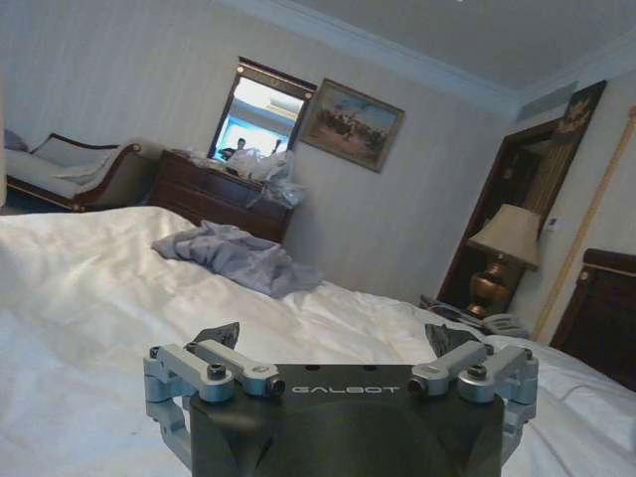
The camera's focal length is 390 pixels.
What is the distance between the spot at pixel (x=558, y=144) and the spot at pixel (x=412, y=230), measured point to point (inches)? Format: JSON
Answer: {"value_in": 55.7}
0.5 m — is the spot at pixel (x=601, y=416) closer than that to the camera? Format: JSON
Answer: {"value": false}
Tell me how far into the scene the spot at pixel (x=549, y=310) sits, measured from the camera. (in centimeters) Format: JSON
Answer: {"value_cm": 214.6}
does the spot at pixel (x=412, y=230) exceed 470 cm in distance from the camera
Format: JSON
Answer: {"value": false}
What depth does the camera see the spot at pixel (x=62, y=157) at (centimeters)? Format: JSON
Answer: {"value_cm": 351.9}
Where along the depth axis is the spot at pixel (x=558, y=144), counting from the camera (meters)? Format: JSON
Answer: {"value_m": 2.611}
